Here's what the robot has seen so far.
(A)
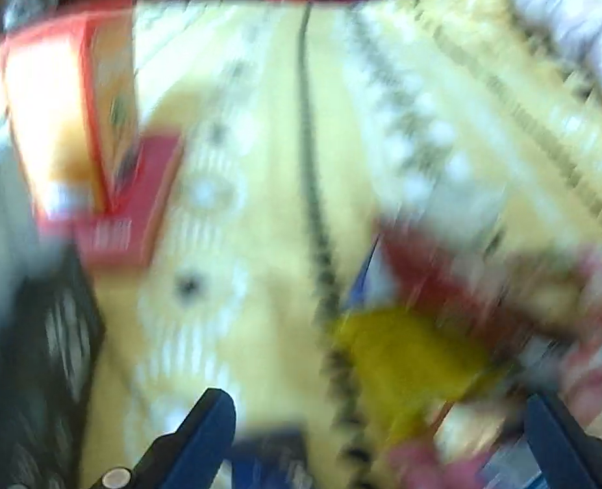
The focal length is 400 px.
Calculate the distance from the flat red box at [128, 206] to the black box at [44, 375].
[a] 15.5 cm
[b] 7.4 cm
a

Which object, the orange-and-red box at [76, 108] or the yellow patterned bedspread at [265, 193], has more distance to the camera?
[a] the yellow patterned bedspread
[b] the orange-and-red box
a

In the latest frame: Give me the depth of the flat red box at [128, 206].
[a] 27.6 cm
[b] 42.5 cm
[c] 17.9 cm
a

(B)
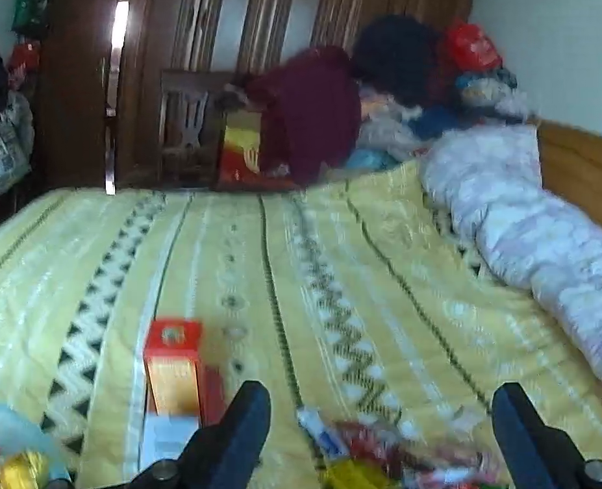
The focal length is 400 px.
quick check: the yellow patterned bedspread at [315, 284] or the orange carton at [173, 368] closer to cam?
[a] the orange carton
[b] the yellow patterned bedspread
a

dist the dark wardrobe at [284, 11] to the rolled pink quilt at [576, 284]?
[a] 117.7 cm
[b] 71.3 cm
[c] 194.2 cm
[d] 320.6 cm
c

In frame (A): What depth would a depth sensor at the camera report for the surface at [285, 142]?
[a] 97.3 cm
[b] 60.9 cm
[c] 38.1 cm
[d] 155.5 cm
c

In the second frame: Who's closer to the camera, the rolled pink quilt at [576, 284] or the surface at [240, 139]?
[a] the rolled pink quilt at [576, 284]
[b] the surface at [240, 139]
a

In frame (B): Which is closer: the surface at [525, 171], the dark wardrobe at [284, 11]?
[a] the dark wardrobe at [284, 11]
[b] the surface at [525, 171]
b

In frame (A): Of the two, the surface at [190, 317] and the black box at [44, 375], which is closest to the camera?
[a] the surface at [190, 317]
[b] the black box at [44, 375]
b

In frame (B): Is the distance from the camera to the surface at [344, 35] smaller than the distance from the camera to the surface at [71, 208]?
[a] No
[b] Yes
a

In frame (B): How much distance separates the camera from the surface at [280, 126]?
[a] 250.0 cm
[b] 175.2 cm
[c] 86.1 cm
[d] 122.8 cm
b

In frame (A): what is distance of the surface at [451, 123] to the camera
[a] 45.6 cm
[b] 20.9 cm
a

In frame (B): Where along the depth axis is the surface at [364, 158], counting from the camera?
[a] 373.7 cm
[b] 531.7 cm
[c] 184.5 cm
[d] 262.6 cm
c

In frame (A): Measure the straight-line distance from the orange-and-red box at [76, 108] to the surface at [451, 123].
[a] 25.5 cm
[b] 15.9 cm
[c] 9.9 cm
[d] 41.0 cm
d

